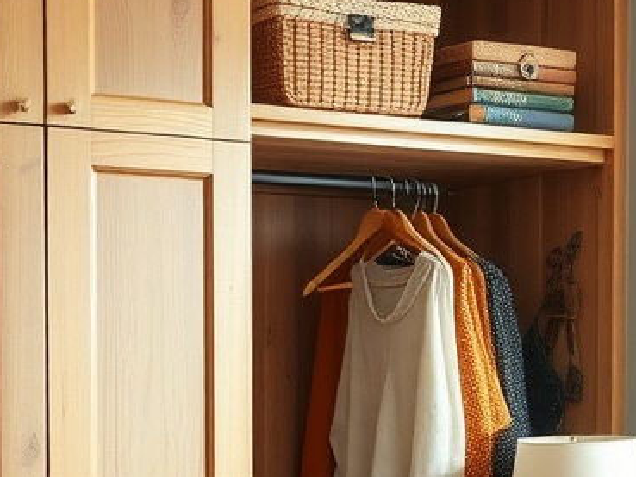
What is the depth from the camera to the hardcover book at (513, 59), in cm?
344.1
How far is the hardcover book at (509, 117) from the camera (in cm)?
343.2
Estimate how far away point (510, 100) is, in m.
3.436
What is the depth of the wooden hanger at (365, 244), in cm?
352.3
